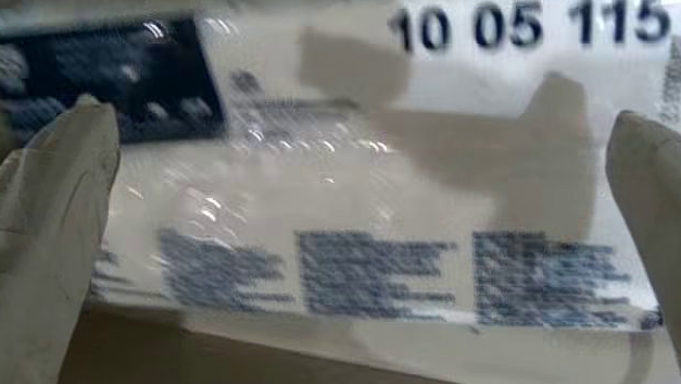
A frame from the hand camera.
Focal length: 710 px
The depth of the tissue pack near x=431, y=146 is 18.3 centimeters.
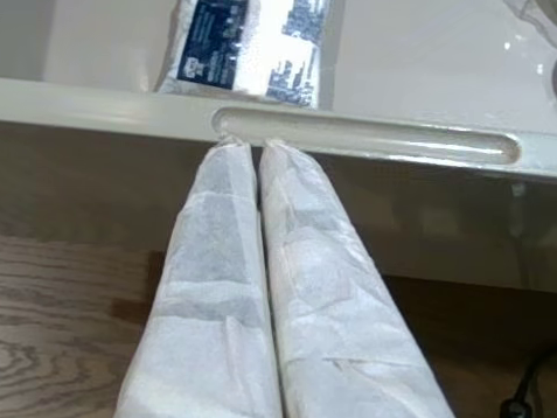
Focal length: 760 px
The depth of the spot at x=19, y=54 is 52.4 centimeters.
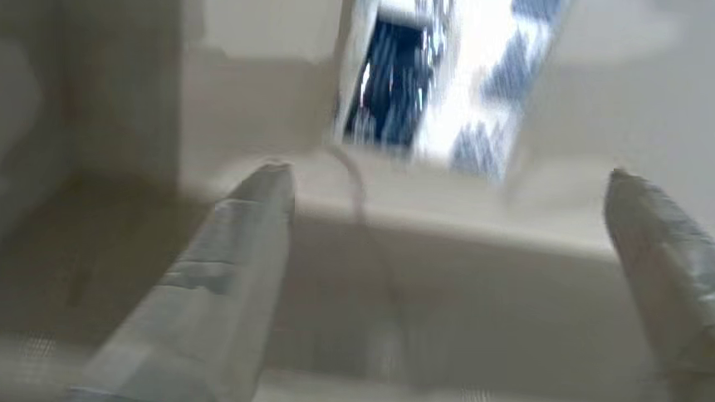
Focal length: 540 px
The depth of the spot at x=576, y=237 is 35.1 centimeters.
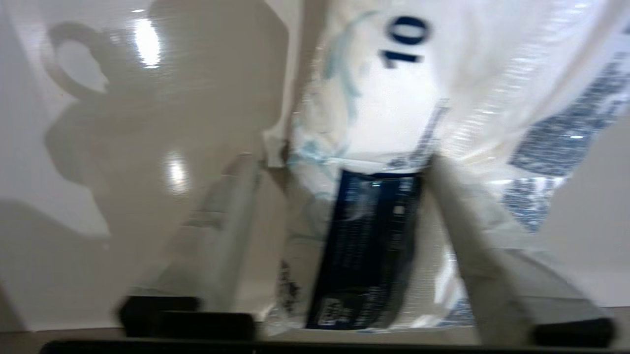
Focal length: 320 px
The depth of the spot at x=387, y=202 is 9.5 centimeters.
